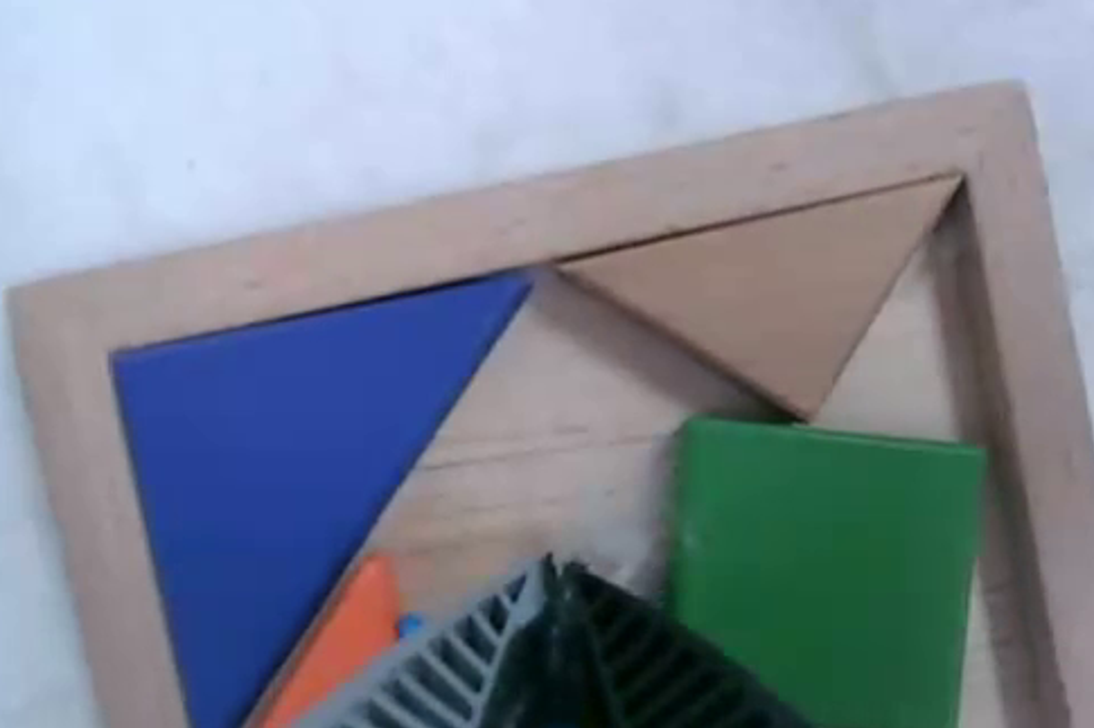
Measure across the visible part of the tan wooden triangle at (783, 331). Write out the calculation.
Physical span ≈ 2.1 cm
Opposite edges: (757, 217), (802, 415)
Span in pixels = √((802 − 757)² + (415 − 217)²) = 203 px
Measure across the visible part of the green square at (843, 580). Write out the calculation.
Physical span ≈ 3.2 cm
Opposite edges: (669, 560), (971, 595)
Span in pixels = √((971 − 669)² + (595 − 560)²) = 304 px
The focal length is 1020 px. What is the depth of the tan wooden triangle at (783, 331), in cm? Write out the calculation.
Distance = focal length × physical span / span in pixels = 1020 × 2.1 / 203 = 10.6 cm
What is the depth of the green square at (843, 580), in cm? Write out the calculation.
Distance = focal length × physical span / span in pixels = 1020 × 3.2 / 304 = 10.7 cm
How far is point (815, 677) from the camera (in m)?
0.110
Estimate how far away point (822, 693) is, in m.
0.110
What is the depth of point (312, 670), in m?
0.106
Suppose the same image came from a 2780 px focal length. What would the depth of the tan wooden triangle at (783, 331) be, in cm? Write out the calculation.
Distance = focal length × physical span / span in pixels = 2780 × 2.1 / 203 = 28.8 cm
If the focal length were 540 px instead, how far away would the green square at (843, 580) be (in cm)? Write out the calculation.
Distance = focal length × physical span / span in pixels = 540 × 3.2 / 304 = 5.7 cm
